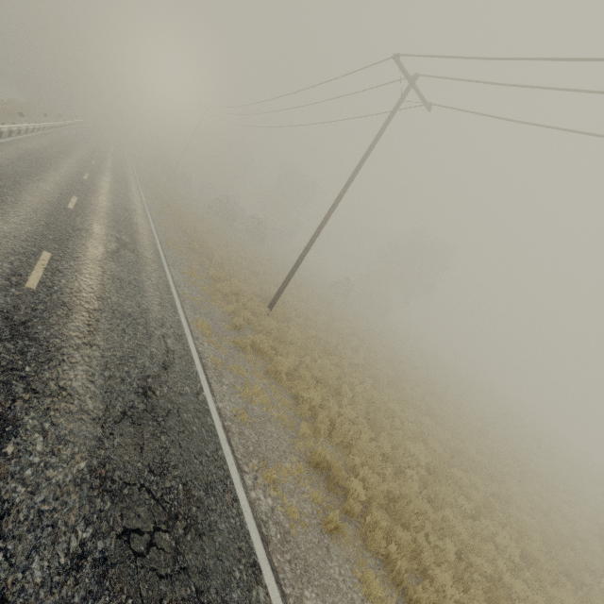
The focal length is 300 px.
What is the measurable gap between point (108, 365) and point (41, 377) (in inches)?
43.3

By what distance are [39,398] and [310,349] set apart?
10.2 m

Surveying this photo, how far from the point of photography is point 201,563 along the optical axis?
149 inches

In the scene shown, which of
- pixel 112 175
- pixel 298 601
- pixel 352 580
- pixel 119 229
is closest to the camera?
pixel 298 601

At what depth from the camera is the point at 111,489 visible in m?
3.93

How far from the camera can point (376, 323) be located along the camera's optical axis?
3453cm

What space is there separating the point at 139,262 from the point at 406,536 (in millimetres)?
11480

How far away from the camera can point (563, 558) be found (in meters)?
9.30

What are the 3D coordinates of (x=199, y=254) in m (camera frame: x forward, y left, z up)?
(18.39, 6.24, 2.90)

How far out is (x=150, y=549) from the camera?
3607 millimetres

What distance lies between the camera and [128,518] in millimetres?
3756

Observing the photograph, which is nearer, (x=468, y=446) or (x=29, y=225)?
(x=29, y=225)

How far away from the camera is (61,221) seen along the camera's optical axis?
1048 cm

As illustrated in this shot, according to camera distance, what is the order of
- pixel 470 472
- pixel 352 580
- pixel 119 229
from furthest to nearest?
pixel 119 229
pixel 470 472
pixel 352 580

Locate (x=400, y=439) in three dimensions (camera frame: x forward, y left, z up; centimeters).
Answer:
(968, -316, -440)

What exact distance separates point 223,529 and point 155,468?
1.34 m

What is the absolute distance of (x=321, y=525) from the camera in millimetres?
5602

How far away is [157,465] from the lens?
15.1 ft

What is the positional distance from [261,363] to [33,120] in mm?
33629

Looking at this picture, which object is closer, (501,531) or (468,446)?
(501,531)

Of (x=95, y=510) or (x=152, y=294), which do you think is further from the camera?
(x=152, y=294)

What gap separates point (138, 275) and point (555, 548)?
16.7m
